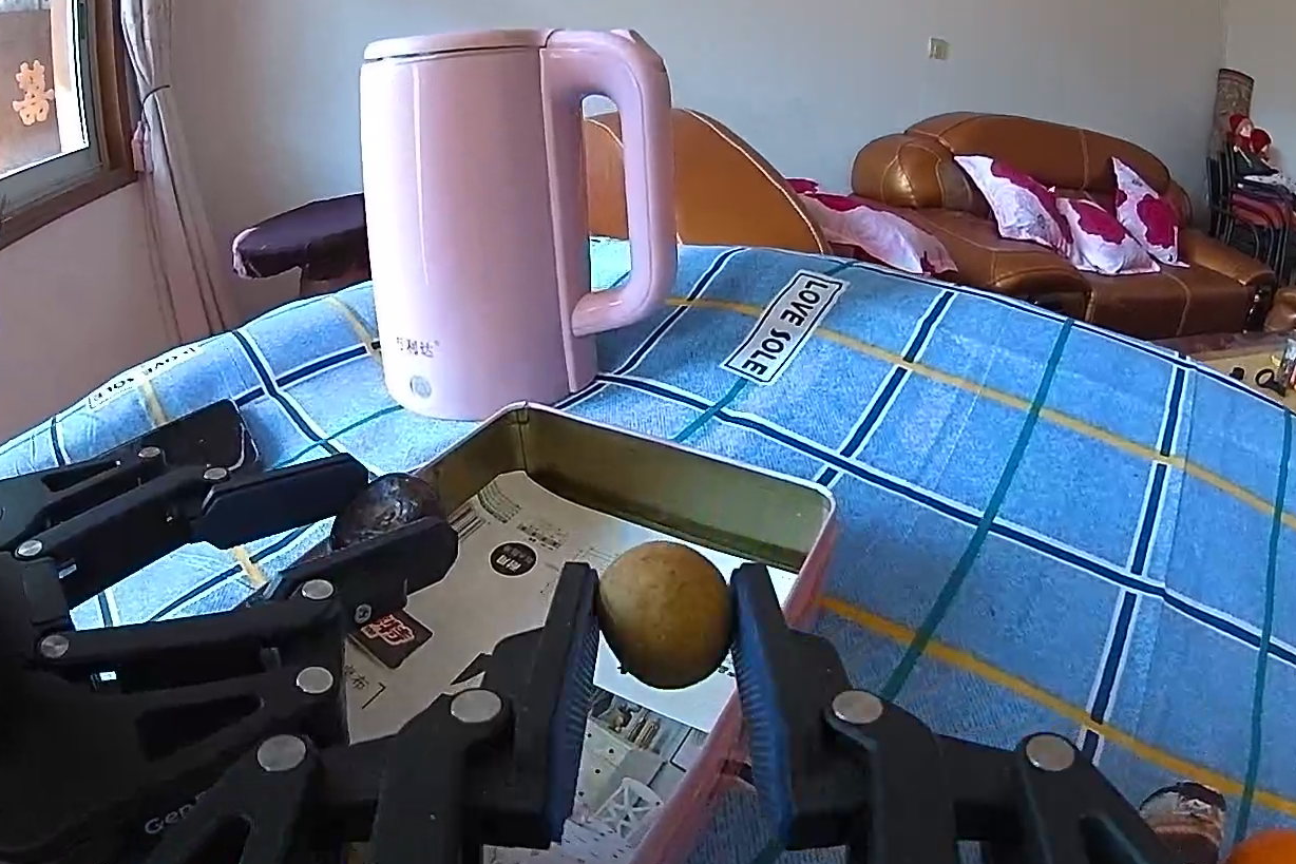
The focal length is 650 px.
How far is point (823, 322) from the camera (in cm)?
37.5
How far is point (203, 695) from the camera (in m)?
0.085
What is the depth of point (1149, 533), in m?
0.232
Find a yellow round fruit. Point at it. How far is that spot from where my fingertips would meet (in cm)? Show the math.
Where the fingertips would meet: pixel (663, 592), depth: about 12.9 cm
Yellow round fruit: pixel (664, 603), depth: about 10.5 cm
Forward = object depth - fingertip depth = 10.5 - 12.9 = -2.4 cm
Right of the fingertips: about 0.0 cm
Down from the fingertips: about -0.5 cm
Total distance = sqrt(forward^2 + right^2 + down^2) = sqrt((-2.4)^2 + 0.0^2 + (-0.5)^2) = 2.5 cm
